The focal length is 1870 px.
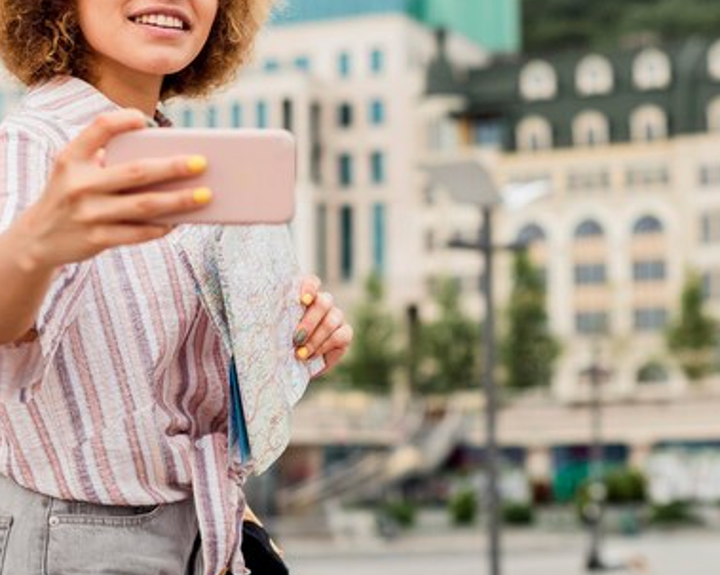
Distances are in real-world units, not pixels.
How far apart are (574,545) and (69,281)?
119 ft

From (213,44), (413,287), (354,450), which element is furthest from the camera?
(413,287)

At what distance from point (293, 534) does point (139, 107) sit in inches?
1682

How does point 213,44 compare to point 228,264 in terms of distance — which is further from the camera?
point 213,44

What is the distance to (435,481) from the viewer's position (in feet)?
203

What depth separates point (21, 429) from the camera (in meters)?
2.52

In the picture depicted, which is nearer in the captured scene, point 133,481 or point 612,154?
point 133,481

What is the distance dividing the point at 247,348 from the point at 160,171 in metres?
0.58

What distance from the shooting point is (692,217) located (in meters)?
71.9

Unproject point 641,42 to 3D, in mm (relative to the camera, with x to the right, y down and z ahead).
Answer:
(12002, -10465, 79209)

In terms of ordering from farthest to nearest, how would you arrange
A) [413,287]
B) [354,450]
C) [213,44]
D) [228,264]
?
[413,287] → [354,450] → [213,44] → [228,264]

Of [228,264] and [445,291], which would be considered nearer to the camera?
[228,264]

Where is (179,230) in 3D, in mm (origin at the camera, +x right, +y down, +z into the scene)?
(-247, -78, 2562)

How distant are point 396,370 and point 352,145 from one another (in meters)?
16.0

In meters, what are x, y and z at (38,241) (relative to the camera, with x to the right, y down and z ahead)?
(-0.36, -0.05, 2.09)

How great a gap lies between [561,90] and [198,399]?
249ft

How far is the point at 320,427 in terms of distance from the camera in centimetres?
5845

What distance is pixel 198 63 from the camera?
312cm

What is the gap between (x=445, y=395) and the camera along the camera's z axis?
2584 inches

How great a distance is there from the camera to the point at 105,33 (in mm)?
2723

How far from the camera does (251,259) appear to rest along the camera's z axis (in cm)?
254

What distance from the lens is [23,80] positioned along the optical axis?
2.87m

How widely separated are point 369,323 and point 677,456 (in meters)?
12.2
